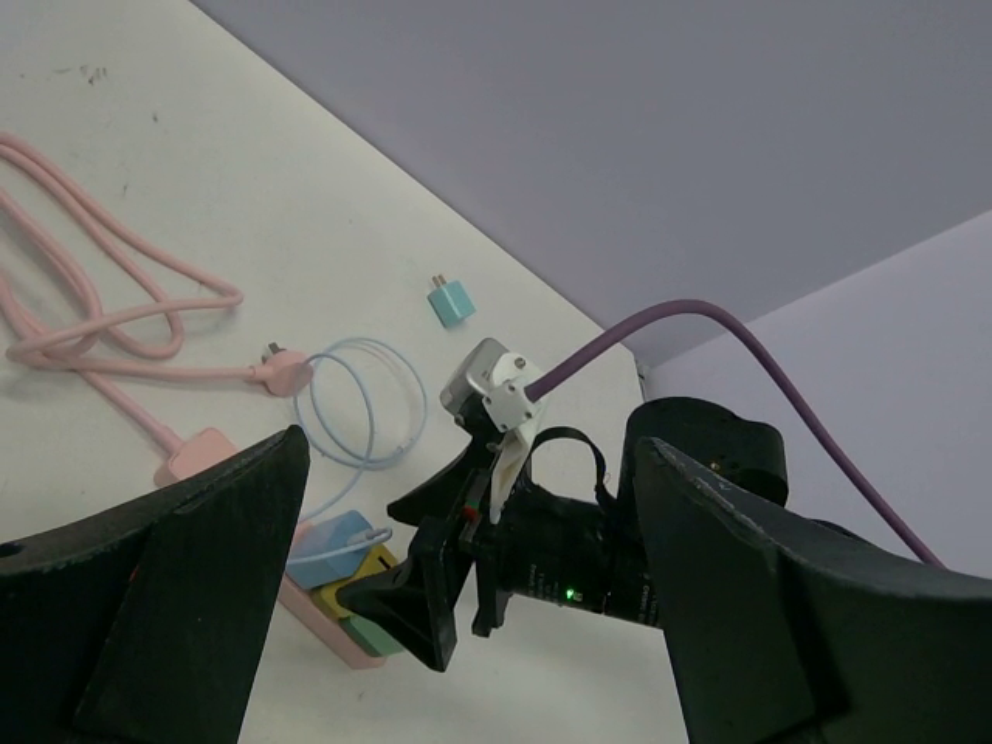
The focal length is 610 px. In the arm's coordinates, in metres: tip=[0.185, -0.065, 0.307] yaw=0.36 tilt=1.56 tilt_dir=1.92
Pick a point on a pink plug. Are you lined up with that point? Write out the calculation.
Pink plug: pixel (279, 369)
Spot straight below the gripper: (36, 648)
Offset right in the picture: about 0.067 m
Offset up in the picture: about 0.208 m
Picture right, in the arm's axes = (cos(yaw), sin(yaw)) = (cos(0.36), sin(0.36)) = (0.936, 0.352)
Picture up, in the arm's axes = (-sin(yaw), cos(yaw)) = (-0.352, 0.936)
Move = offset right * picture right + offset up * picture up = 0.067 * (0.936, 0.352) + 0.208 * (-0.352, 0.936) = (-0.011, 0.218) m
Goal = tip + move = (0.185, -0.065) + (-0.011, 0.218) = (0.174, 0.153) m
Distance to move = sqrt((-0.011)^2 + 0.218^2) = 0.218 m
Lined up (within 0.02 m)? 0.218 >= 0.02, so no
